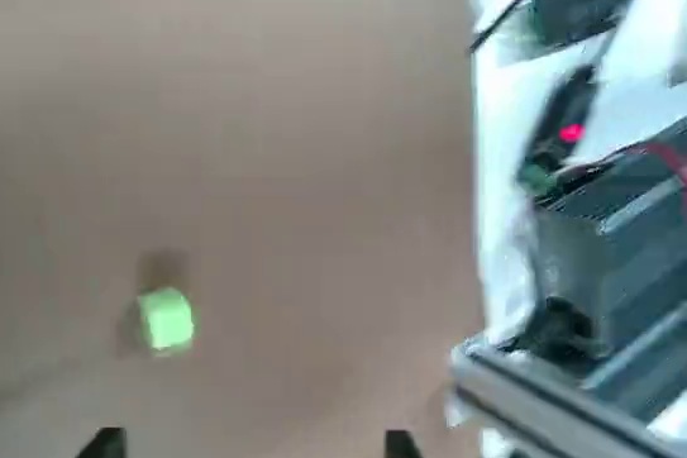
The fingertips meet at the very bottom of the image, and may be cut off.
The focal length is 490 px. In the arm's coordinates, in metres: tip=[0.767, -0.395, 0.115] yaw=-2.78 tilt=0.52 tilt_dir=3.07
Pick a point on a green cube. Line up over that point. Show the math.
Green cube: pixel (166, 320)
Where the gripper would land: (175, 325)
Offset right in the image ≈ -0.004 m
Offset up in the image ≈ 0.004 m
Image right, in the arm's axes = (cos(yaw), sin(yaw)) = (cos(-2.78), sin(-2.78)) = (-0.935, -0.354)
Image up, in the arm's axes = (-sin(yaw), cos(yaw)) = (0.354, -0.935)
Move = offset right × image right + offset up × image up = -0.004 × (-0.935, -0.354) + 0.004 × (0.354, -0.935) = (0.005, -0.002) m
Goal = tip + move = (0.767, -0.395) + (0.005, -0.002) = (0.772, -0.397) m
Distance to move = √(0.005² + (-0.002)²) = 0.005 m
Already lined up (within 0.02 m)? 0.005 < 0.02, so yes
